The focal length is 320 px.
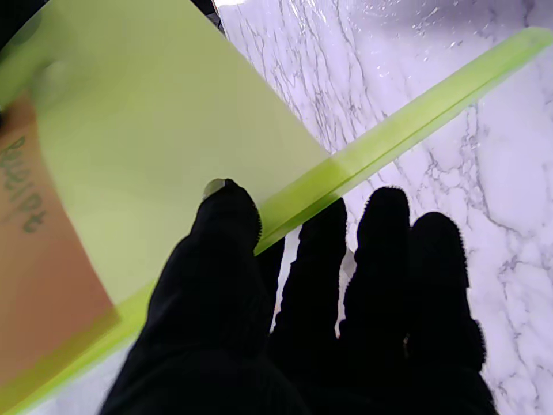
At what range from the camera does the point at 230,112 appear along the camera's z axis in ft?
0.541

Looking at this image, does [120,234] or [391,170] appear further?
[391,170]

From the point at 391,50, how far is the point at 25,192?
281mm

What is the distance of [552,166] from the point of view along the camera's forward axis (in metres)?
0.180

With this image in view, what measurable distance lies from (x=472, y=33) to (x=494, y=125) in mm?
60

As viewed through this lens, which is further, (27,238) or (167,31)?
(167,31)

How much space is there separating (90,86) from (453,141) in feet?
0.826

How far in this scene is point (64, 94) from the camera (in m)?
0.183

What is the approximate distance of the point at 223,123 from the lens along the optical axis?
0.537ft

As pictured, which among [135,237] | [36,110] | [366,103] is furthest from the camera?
[366,103]

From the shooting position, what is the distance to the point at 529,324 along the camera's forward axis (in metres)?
0.246

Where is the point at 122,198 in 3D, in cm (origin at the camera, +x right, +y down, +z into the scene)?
(-7.8, -0.4, 16.2)

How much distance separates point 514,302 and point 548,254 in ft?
0.224

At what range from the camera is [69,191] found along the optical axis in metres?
0.169

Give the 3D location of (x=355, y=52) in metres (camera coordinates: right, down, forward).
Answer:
(0.080, -0.155, 0.319)

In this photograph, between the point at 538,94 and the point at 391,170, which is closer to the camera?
the point at 538,94

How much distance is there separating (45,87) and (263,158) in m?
0.139

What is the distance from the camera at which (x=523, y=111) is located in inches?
7.26

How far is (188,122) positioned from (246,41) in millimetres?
565

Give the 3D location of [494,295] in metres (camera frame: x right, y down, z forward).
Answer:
(0.195, 0.079, 0.271)

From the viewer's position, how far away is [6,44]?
0.210 m

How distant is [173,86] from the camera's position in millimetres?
176

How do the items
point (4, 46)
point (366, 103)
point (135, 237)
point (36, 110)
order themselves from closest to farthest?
point (135, 237) < point (36, 110) < point (4, 46) < point (366, 103)
